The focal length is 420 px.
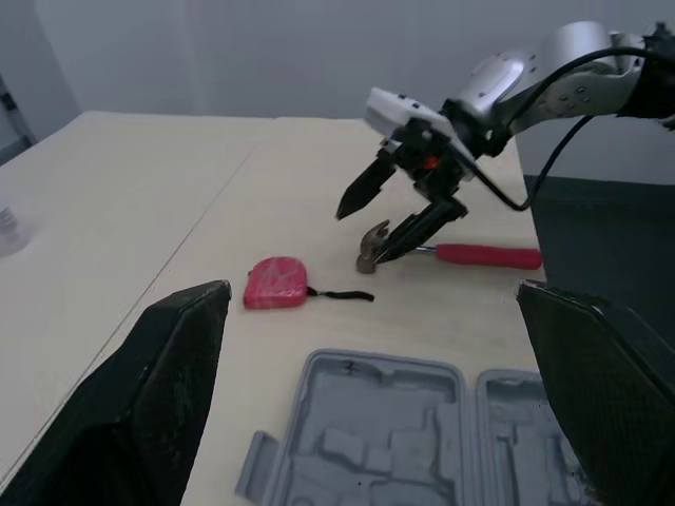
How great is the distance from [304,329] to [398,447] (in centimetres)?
12.9

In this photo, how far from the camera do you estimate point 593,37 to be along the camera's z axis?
29.3 cm

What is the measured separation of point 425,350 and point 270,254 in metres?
0.195

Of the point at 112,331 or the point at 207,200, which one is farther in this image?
the point at 207,200

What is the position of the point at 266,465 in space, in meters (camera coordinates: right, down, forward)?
(-0.045, 0.132, 0.259)

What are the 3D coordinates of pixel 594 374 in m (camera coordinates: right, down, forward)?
(0.045, 0.021, 0.073)

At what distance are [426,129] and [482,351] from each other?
182 mm

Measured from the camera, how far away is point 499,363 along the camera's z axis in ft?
1.079

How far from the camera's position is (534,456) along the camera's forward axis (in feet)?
0.865

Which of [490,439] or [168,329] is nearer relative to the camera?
[168,329]

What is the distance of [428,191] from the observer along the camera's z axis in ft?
1.096

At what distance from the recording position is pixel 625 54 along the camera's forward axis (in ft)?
0.939

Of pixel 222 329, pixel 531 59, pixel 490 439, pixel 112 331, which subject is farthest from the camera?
pixel 112 331

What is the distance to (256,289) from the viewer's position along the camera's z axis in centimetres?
39.0

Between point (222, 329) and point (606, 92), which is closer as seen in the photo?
point (222, 329)

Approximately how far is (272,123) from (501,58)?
45.4cm

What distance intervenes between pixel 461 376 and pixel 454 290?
0.106 metres

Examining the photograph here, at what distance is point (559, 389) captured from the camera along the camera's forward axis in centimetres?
8.4

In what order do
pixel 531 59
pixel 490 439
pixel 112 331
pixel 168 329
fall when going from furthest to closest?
pixel 112 331, pixel 531 59, pixel 490 439, pixel 168 329

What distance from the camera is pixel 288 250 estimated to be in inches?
17.70

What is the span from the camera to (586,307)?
0.076 metres

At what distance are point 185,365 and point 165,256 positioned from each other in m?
0.420

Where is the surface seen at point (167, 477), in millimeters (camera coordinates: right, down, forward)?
(-27, 35, 65)
